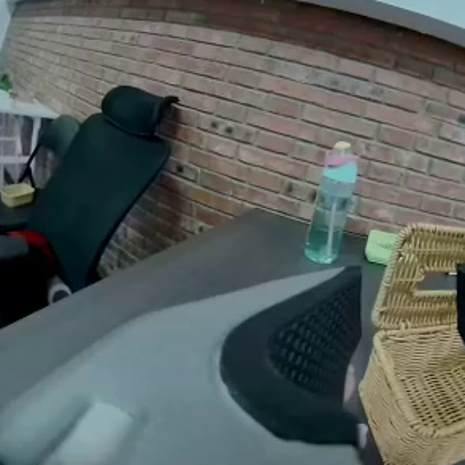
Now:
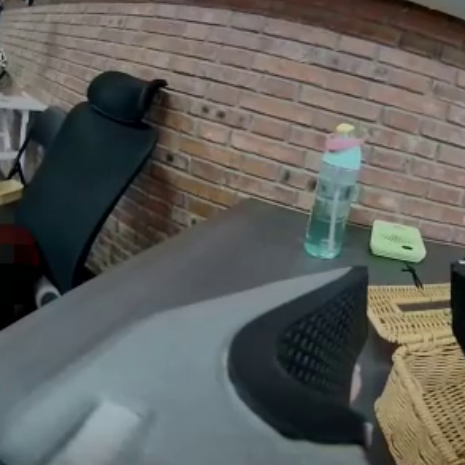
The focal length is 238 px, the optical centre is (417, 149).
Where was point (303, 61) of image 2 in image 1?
[306, 82]
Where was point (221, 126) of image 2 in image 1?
[229, 140]
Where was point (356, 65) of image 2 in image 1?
[354, 86]
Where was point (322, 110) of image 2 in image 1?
[324, 127]
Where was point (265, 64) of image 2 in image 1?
[271, 84]
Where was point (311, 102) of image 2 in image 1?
[313, 120]
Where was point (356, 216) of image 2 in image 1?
[353, 226]
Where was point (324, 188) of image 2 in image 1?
[323, 199]
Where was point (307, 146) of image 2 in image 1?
[308, 161]
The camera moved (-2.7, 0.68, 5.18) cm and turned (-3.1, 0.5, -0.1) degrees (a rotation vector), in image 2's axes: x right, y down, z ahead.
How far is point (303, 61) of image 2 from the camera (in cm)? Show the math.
Match in image 1: (306, 82)
Lens distortion: too large to triangulate
Estimated depth ≈ 63.7 cm
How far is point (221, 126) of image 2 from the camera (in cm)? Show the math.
Match in image 1: (229, 140)
Lens distortion: too large to triangulate
Estimated depth ≈ 60.1 cm
